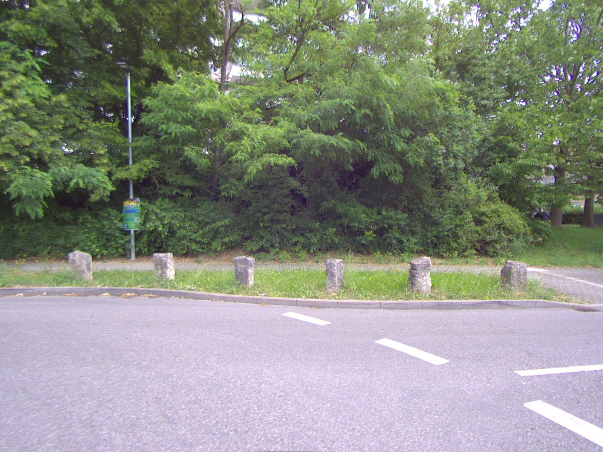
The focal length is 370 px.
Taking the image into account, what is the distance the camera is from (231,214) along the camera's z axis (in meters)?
13.9

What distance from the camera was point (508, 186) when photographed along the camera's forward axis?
14.8 meters

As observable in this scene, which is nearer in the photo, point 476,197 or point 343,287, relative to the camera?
point 343,287

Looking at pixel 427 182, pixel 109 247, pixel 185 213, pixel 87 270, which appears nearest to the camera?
pixel 87 270

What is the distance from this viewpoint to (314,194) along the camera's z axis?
13451mm

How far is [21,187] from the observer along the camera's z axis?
354 inches

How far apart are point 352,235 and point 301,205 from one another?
3879mm

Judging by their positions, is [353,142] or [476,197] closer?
[353,142]

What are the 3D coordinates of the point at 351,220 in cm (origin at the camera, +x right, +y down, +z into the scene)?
(167, -18, 1259)

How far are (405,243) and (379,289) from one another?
6573 millimetres

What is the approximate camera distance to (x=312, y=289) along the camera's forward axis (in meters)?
7.39

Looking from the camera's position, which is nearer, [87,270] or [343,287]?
[343,287]

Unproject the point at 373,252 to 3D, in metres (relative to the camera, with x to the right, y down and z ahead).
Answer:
(2.47, 0.90, 12.84)

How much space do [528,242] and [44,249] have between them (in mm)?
16969

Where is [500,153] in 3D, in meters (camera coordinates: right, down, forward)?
(8.01, -2.82, 15.23)

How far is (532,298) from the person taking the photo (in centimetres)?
739

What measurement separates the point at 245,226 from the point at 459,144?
760 cm

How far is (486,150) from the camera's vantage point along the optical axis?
15.0 meters

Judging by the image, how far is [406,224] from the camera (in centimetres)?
1335

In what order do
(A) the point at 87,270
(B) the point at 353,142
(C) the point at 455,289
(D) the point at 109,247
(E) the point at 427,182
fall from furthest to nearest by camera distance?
1. (E) the point at 427,182
2. (D) the point at 109,247
3. (B) the point at 353,142
4. (A) the point at 87,270
5. (C) the point at 455,289

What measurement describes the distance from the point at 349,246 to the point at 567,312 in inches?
289

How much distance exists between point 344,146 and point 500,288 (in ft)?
17.7

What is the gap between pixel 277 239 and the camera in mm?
13173
